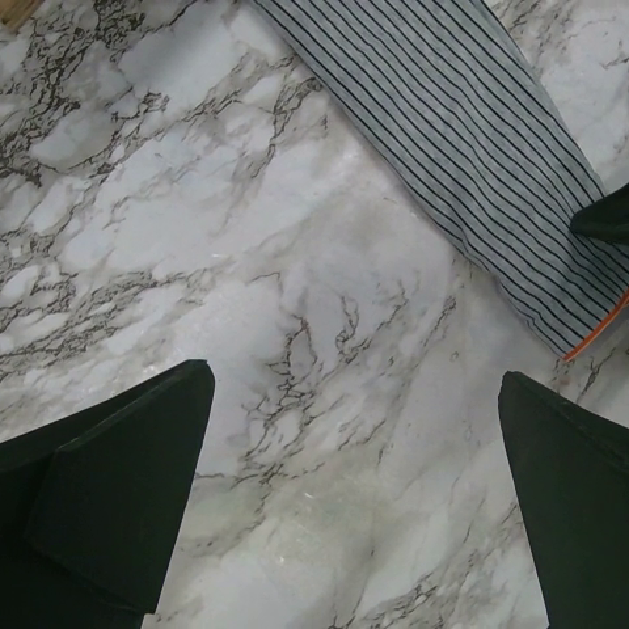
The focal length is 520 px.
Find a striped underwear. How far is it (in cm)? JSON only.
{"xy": [431, 79], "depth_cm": 27.2}
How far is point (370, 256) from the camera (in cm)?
27.5
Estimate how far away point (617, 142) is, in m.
0.299
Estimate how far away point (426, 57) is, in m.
0.273
